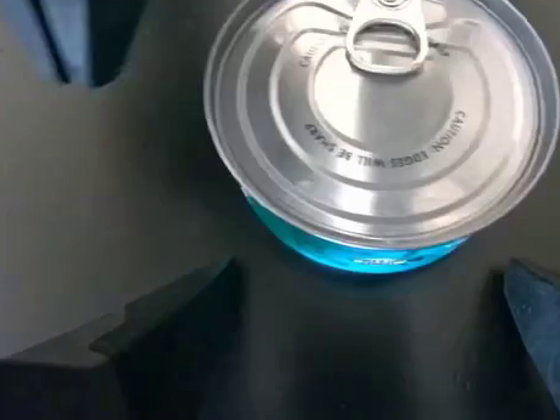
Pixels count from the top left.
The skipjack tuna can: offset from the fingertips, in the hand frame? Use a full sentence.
My fingers reach the skipjack tuna can once I move 0.0 cm right, 4.3 cm up and 1.3 cm back.

